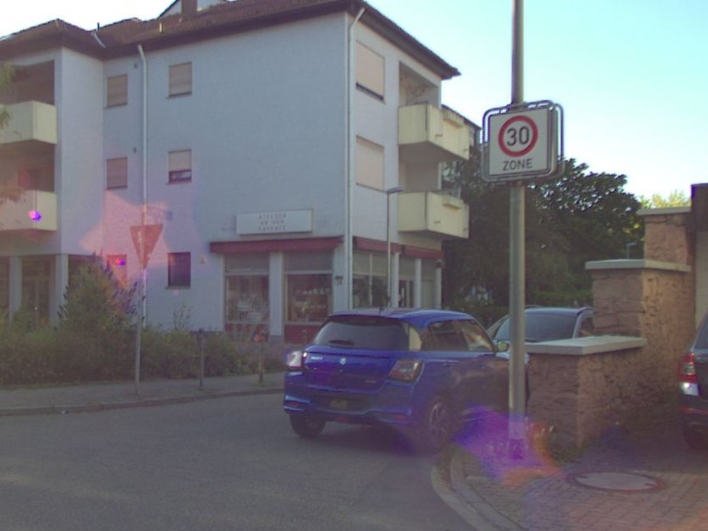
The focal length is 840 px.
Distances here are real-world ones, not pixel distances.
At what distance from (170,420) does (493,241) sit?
79.9 feet

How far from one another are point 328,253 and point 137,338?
38.5 ft

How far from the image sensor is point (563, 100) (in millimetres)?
8235

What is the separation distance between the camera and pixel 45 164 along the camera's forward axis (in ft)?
94.1

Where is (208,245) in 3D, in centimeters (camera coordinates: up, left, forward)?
(62, 453, 2602)

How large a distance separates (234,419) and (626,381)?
4.36 m

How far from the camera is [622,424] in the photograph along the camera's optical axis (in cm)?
901

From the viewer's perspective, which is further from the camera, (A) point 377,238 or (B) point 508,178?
(B) point 508,178

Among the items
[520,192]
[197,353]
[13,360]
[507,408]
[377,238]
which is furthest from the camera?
[520,192]

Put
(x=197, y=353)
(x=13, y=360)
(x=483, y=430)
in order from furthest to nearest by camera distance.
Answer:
(x=197, y=353)
(x=13, y=360)
(x=483, y=430)

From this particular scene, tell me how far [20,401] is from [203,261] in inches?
597

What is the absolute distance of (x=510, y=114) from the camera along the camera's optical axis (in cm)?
841

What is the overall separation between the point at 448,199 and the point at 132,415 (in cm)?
2028

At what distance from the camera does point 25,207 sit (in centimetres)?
2532

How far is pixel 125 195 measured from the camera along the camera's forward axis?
90.5 feet

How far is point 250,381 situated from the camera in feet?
50.0

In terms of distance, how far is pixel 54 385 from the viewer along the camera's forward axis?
12.7 m

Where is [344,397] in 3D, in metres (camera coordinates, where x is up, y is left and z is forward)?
(-1.34, 0.11, 8.91)

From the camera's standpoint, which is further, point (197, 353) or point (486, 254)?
point (486, 254)

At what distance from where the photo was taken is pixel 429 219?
90.9 ft

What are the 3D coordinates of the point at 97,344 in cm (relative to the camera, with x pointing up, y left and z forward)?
(-138, 467, 1484)

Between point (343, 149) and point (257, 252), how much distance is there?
3.94m

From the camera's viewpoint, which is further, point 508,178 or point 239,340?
point 508,178
